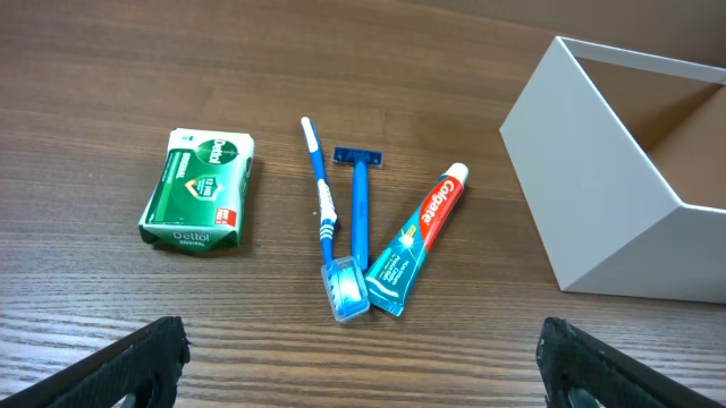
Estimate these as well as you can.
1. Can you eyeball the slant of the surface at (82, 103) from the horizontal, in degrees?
0
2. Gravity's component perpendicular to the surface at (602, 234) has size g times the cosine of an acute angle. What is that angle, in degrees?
86
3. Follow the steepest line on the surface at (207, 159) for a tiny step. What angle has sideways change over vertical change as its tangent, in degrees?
89
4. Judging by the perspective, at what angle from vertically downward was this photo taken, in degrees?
40
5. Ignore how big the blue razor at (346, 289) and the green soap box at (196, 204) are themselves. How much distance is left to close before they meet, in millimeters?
43
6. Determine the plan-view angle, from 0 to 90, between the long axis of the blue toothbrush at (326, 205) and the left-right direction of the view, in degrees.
77
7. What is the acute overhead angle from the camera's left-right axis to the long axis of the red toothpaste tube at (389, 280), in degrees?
62
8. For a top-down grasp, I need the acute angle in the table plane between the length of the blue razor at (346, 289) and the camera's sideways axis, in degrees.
74
